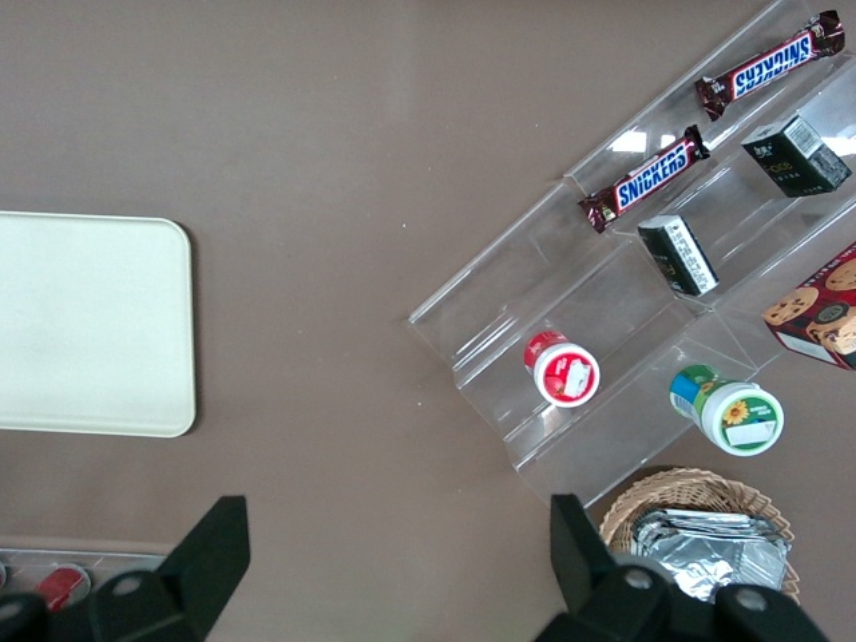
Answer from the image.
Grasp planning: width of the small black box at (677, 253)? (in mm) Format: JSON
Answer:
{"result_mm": 39}
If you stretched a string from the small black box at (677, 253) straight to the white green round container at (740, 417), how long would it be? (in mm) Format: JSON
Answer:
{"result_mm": 139}
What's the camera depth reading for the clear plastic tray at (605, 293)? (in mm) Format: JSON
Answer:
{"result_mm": 601}
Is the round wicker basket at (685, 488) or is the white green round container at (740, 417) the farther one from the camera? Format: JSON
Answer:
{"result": "round wicker basket"}
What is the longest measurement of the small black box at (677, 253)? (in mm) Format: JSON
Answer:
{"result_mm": 77}
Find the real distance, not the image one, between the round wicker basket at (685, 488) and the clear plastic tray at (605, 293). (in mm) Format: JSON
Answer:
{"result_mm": 247}
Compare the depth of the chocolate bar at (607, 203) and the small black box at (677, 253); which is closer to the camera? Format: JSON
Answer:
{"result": "small black box"}
